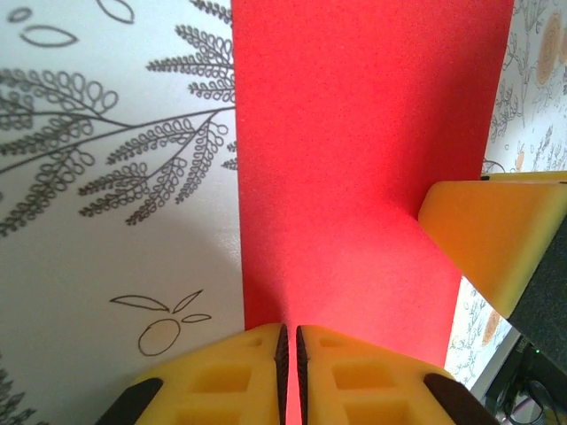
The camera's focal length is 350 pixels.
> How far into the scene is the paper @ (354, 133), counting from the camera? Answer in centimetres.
The depth is 8.8 centimetres.
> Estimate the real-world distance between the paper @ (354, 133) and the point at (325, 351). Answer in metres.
About 0.053 metres, straight-line.
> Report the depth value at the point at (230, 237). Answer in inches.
The depth is 3.0 inches.
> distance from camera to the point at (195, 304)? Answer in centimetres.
About 7.3 centimetres from the camera.
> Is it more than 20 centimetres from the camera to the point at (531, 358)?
yep
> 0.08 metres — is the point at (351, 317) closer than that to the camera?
nope
